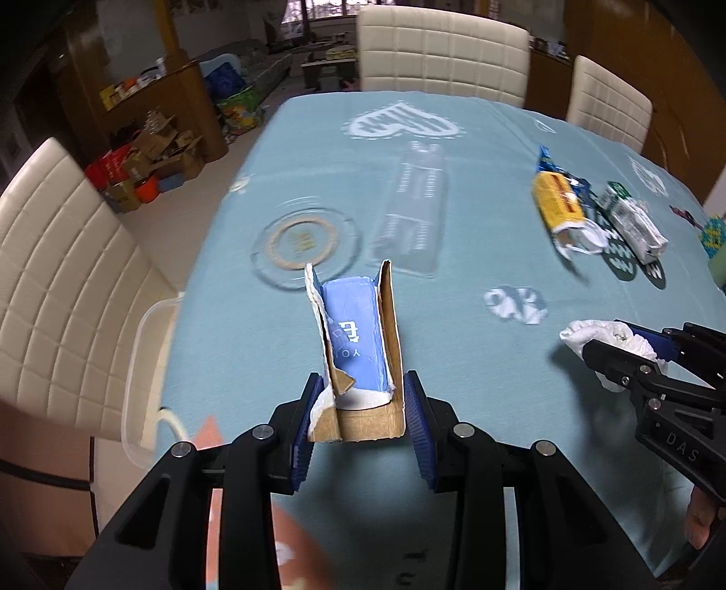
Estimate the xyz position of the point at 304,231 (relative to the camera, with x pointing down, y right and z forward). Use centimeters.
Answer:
(-6.4, -4.9, 22.4)

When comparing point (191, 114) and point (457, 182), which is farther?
point (191, 114)

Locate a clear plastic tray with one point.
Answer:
[418, 213]

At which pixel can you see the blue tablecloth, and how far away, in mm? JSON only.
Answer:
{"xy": [454, 318], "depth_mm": 180}

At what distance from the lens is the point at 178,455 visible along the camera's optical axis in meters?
0.059

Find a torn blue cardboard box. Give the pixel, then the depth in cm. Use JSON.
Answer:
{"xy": [359, 336], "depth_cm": 11.4}

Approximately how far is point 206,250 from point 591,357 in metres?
0.312

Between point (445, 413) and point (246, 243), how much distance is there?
0.679 ft

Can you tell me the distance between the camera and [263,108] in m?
2.274

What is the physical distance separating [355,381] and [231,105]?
262.2cm

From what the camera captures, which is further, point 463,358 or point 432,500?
point 463,358

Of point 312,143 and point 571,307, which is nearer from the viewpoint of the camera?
point 571,307

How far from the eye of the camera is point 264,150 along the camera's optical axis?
30.5 centimetres

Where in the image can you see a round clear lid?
(302, 243)

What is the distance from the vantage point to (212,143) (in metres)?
1.653

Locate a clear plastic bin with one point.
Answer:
(145, 377)

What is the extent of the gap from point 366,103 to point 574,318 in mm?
434

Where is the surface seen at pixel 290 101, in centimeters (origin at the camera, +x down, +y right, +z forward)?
(-39.0, -13.7, 40.7)

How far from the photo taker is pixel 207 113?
1.445 m

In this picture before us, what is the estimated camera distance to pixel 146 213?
1536mm

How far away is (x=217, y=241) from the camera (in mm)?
227

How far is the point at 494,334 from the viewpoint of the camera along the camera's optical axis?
172 millimetres
